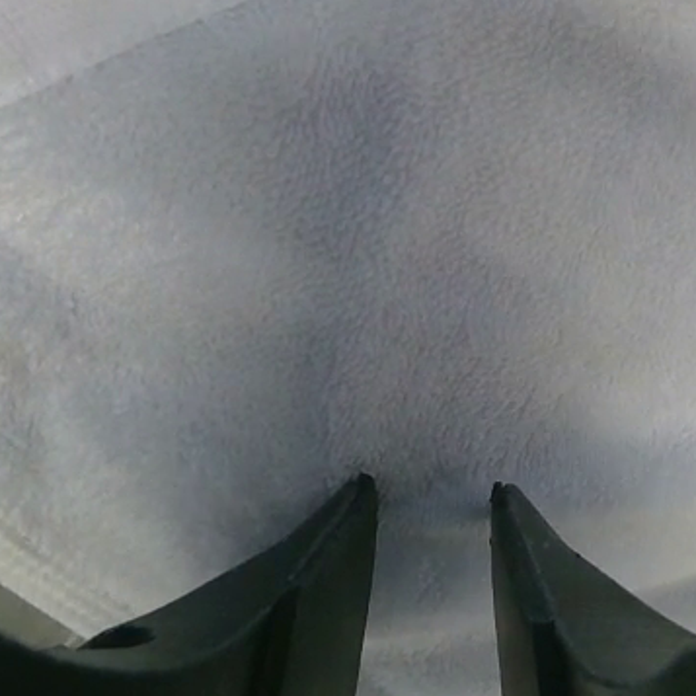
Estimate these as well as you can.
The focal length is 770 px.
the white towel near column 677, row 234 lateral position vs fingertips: right: 5 centimeters
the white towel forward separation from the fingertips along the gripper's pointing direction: 4 centimeters
